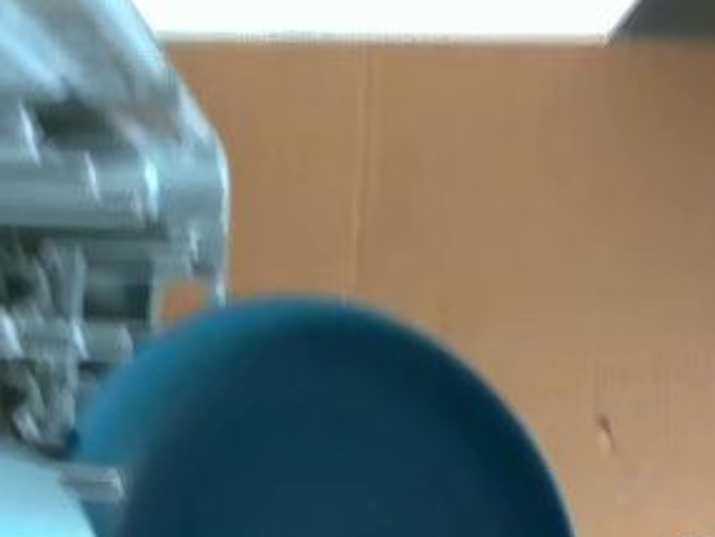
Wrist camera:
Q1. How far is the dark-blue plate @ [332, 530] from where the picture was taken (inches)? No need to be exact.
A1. about 13 inches

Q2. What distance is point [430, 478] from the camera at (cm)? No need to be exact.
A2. about 31 centimetres

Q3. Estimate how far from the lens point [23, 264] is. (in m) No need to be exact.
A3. about 0.37 metres

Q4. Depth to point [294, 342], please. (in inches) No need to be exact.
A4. about 12 inches

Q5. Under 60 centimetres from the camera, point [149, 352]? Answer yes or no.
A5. yes

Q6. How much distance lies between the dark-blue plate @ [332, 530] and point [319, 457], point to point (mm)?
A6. about 30 millimetres

